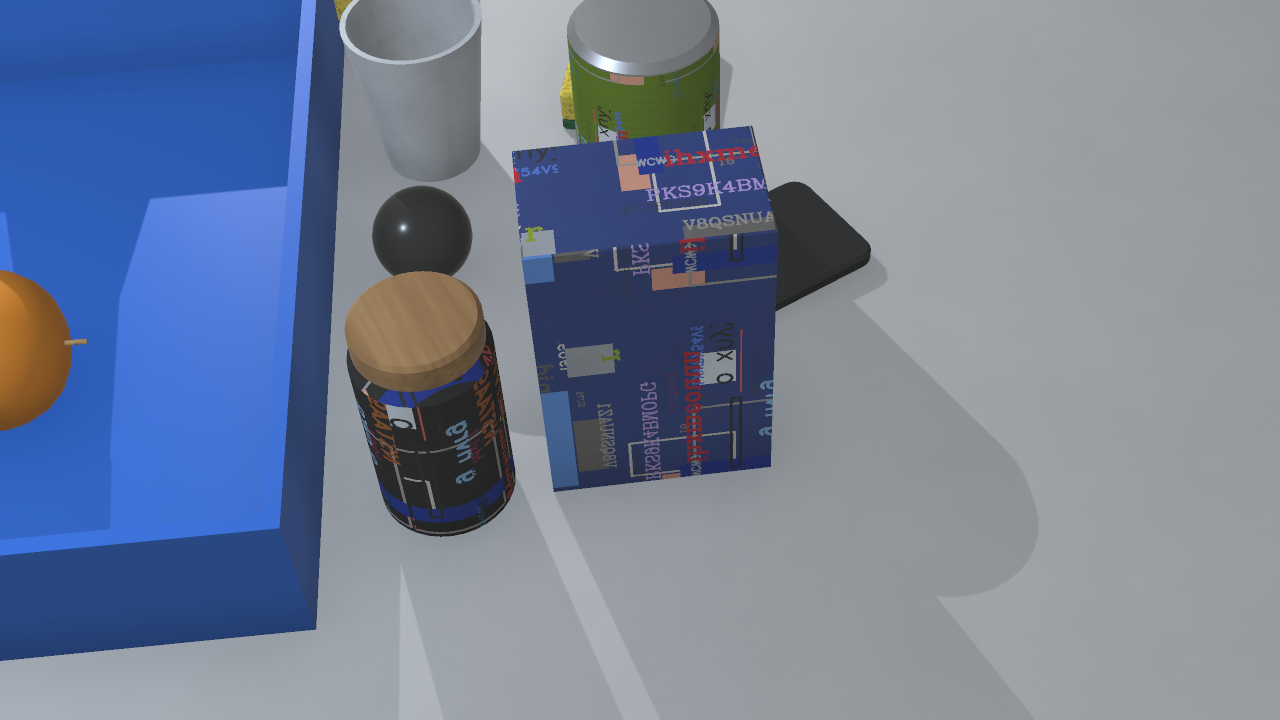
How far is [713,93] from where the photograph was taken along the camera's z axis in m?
0.795

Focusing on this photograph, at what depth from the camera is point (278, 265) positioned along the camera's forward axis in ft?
2.731

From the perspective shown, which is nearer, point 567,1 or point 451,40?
point 451,40

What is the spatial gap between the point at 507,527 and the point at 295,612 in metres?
0.100

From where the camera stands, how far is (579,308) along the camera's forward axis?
0.644 meters

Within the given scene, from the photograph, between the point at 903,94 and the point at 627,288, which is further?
the point at 903,94

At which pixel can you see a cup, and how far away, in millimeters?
(423, 91), 817 millimeters

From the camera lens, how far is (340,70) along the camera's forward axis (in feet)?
3.041

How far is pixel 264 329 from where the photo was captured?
80.3 centimetres

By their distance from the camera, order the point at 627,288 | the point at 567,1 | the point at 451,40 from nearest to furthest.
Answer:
the point at 627,288
the point at 451,40
the point at 567,1

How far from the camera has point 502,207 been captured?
2.816 ft

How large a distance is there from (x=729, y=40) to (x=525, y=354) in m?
0.263

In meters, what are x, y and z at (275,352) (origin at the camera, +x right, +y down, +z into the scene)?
(-0.157, -0.003, 0.696)

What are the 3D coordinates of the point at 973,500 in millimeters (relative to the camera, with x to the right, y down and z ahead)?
(149, 63, 721)

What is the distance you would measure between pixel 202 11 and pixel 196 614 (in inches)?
15.50

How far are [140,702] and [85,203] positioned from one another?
31.4 cm

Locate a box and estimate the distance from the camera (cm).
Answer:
(650, 304), 64.7 cm

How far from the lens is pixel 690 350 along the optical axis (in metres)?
0.670

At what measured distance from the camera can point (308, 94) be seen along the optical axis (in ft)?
2.654
